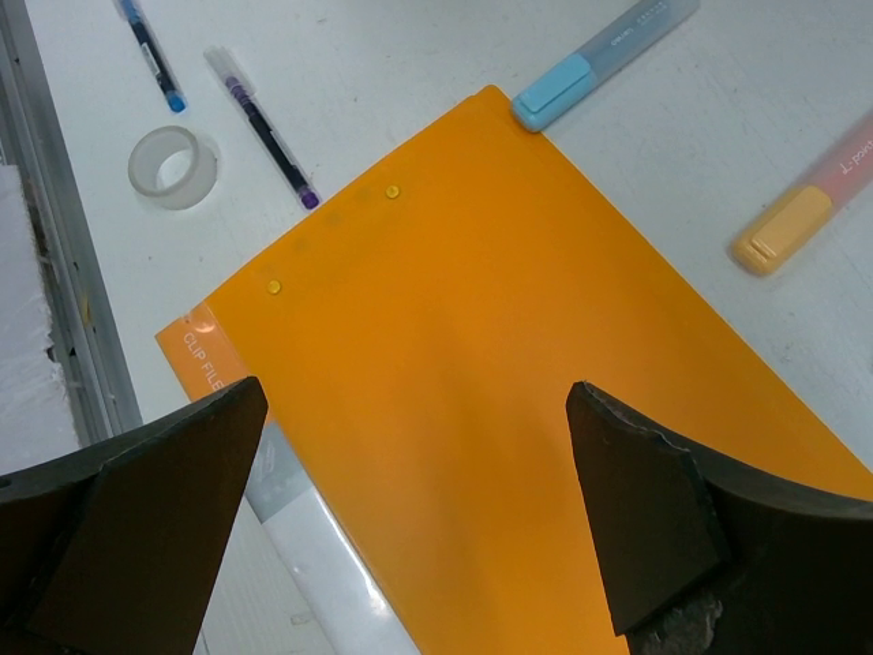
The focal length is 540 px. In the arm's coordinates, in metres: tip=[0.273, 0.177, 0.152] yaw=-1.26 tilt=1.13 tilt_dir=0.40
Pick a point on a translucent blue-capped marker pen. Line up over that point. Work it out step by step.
Translucent blue-capped marker pen: pixel (649, 19)
Going straight down, the gripper lands at: (470, 426)
Error right in the picture ~ 0.103 m
Error up in the picture ~ 0.225 m
Picture right, in the arm's axes = (cos(yaw), sin(yaw)) = (cos(-1.26), sin(-1.26)) = (0.306, -0.952)
Picture up, in the arm's axes = (-sin(yaw), cos(yaw)) = (0.952, 0.306)
Move = error right * picture right + error up * picture up = 0.103 * (0.306, -0.952) + 0.225 * (0.952, 0.306) = (0.246, -0.029) m
Target = tip + move = (0.273, 0.177) + (0.246, -0.029) = (0.519, 0.148) m
Distance to move = sqrt(0.246**2 + (-0.029)**2) = 0.248 m
Lined up before the move (within 0.02 m)? 0.248 >= 0.02, so no
